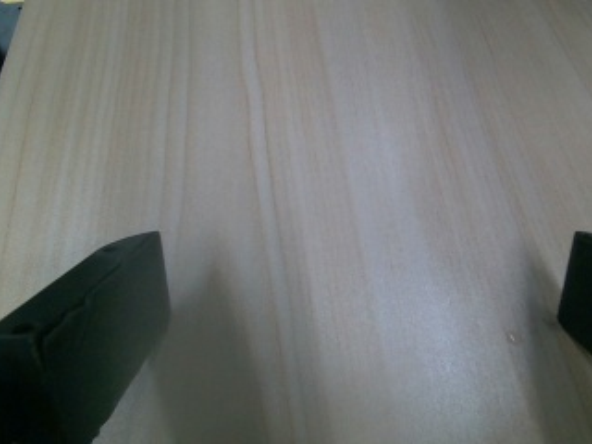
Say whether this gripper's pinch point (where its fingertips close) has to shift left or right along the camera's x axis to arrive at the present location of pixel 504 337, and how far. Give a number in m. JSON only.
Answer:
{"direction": "right", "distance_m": 0.031}

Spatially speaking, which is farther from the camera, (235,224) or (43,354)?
(235,224)

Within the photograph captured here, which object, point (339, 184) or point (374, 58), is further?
point (374, 58)

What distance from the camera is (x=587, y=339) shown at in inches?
2.93

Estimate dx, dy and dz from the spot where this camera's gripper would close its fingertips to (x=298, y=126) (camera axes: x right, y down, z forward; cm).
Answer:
(-1.6, -3.7, 1.1)

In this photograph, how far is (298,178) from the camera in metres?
0.113

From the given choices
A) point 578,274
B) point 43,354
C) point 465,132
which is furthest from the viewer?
point 465,132

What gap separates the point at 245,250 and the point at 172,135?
0.045 metres

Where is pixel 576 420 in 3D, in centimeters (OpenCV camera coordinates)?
(6.0, 4.3, 8.1)

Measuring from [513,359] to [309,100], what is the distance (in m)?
0.091

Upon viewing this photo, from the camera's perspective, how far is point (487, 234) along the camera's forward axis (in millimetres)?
102

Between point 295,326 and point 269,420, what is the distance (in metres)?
0.021

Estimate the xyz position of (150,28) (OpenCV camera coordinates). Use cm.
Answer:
(-5.1, -6.9, 14.6)

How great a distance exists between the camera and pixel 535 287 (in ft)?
0.310

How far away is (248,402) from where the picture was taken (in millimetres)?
88

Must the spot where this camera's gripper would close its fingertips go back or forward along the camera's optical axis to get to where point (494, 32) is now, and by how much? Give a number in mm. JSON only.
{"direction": "forward", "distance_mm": 24}

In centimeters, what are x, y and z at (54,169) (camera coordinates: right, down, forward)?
(-6.9, -1.5, 12.1)

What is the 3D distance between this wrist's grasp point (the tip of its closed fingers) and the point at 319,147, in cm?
3.3

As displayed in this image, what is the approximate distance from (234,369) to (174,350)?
0.048 feet

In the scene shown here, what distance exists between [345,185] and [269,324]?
0.140 feet

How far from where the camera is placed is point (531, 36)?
0.134 meters

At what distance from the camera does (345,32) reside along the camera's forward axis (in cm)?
14.0

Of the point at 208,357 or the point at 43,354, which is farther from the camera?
the point at 208,357

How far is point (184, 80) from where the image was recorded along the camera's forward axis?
134mm

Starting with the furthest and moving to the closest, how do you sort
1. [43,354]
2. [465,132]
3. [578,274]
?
[465,132]
[578,274]
[43,354]

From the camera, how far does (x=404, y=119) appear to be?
0.121 m

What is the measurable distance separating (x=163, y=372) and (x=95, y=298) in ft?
0.123
